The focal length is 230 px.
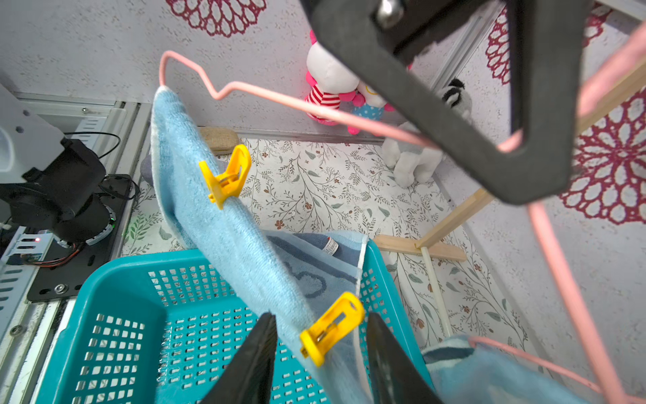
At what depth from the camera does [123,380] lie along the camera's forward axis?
0.816 feet

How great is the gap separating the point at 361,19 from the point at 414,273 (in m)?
0.475

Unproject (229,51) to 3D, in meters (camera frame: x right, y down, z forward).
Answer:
(-0.200, -0.301, 0.498)

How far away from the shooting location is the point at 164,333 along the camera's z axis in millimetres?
303

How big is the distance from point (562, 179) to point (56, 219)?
1.436 feet

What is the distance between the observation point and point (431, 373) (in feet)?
0.855

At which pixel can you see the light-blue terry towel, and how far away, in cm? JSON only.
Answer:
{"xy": [227, 237], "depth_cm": 14.9}

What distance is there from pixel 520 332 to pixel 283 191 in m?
0.548

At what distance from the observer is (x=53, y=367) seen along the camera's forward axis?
7.61 inches

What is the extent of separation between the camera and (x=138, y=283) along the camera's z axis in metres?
0.266

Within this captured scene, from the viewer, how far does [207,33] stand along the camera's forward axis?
0.464 metres

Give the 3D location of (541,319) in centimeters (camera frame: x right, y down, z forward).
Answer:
(46.4, 23.9, 47.3)

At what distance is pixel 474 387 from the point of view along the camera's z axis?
215 millimetres

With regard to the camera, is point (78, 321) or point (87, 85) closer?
point (78, 321)

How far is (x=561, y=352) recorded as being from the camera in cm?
44.7

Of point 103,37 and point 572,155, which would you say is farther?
point 103,37

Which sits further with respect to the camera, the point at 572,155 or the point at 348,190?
the point at 348,190

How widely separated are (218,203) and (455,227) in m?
0.420
